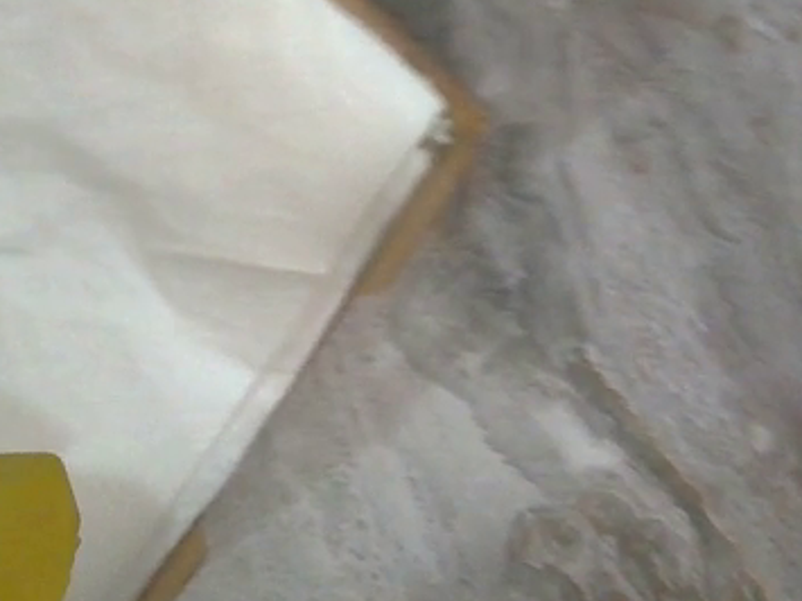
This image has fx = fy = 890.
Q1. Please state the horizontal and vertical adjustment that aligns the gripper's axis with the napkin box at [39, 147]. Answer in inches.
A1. 5.4 to the left, 1.3 down

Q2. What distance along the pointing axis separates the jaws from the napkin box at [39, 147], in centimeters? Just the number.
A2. 16.3

